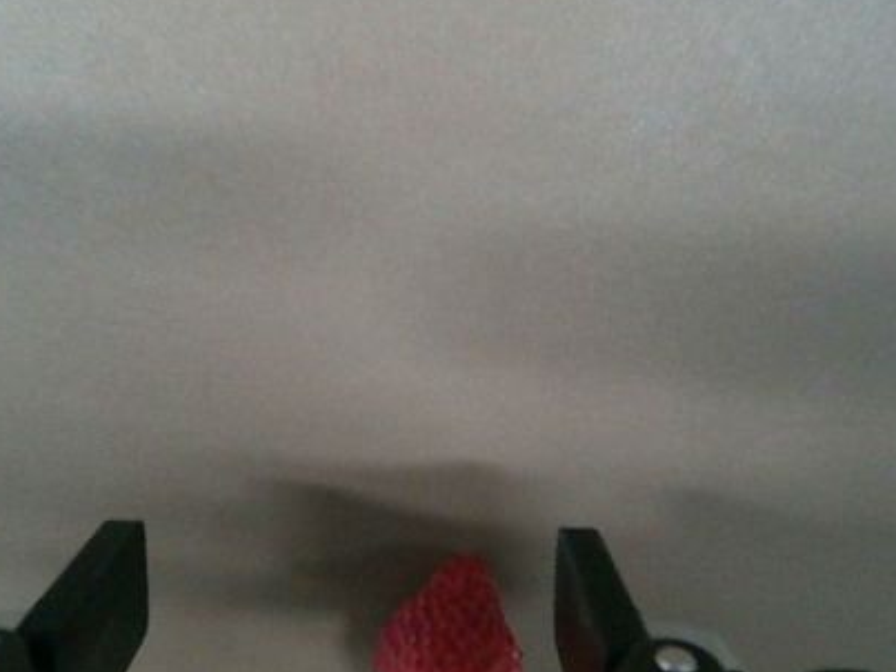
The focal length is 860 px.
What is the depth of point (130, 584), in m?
0.147
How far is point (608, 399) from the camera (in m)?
0.179
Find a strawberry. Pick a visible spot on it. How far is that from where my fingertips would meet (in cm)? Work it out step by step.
Where the fingertips would meet: at (350, 589), depth ≈ 16.4 cm
Strawberry: at (450, 655), depth ≈ 16.4 cm
Ahead = object depth − fingertip depth = 16.4 − 16.4 = 0.0 cm
Right of the fingertips ≈ 1.9 cm
Down from the fingertips ≈ 1.3 cm
Straight-line distance = √(ahead² + right² + down²) = √(0.0² + 1.9² + 1.3²) = 2.3 cm
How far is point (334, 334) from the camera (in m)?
0.177
